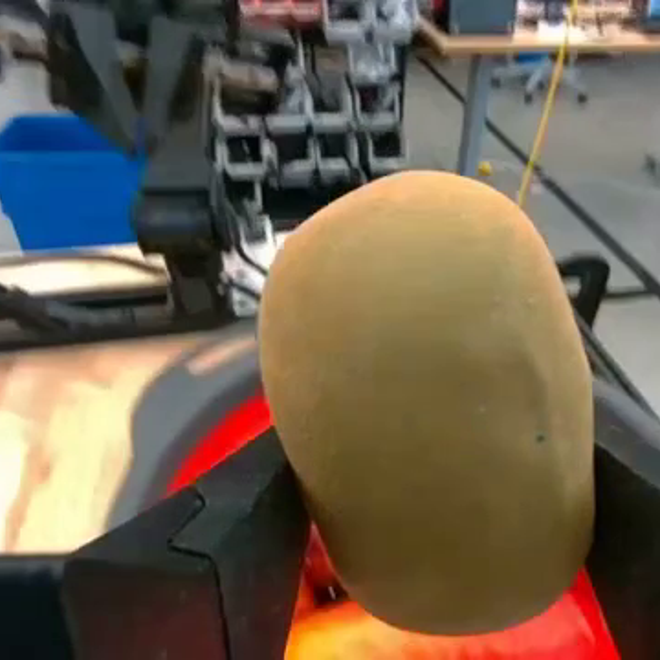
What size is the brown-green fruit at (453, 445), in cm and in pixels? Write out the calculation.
True size ≈ 6.6 cm
Opposite edges: (354, 191), (522, 619)
Size in pixels = √((522 - 354)² + (619 - 191)²) = 460 px
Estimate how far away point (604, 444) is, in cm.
8.6
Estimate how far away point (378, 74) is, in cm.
211.4
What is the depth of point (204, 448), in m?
0.222
